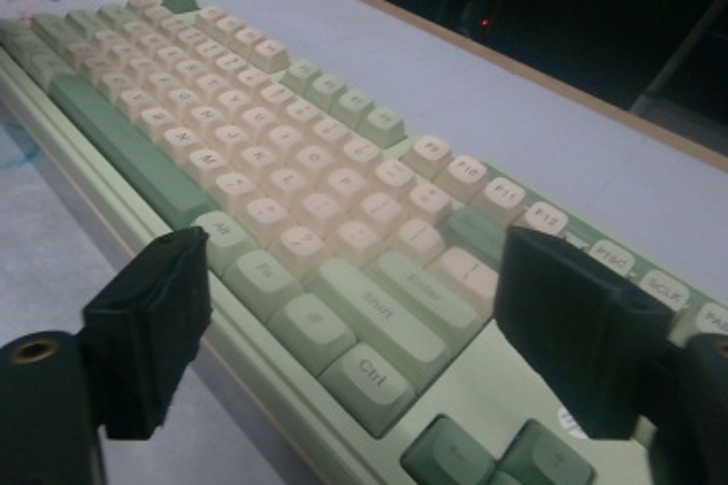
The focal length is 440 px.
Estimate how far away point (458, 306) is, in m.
0.142
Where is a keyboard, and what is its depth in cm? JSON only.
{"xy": [205, 132], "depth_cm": 19.4}
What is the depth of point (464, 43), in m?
0.485
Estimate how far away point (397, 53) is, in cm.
37.7
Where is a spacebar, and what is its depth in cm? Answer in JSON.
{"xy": [174, 197], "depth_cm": 16.0}
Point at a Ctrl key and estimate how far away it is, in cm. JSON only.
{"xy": [371, 389], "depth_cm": 11.9}
